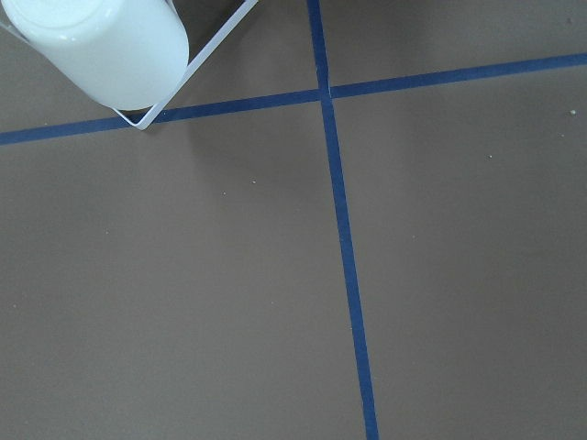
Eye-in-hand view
Estimate how far from the lens point (x=550, y=115) is.
Answer: 34.5 cm.
Could you work out the distance between point (x=266, y=93) and point (x=139, y=131)?
Answer: 10.8 cm.
Distance of point (x=266, y=93) from the lens?
Answer: 34.7 cm.
Estimate depth: point (x=489, y=159).
Answer: 34.6 cm.
how far is it point (x=489, y=159) to point (x=285, y=353)
Answer: 22.8 cm.
does point (x=139, y=131) exceed 24 cm in distance from the camera
Answer: Yes.
Tell me the distance from the camera to point (x=285, y=353).
Answer: 34.7 cm.
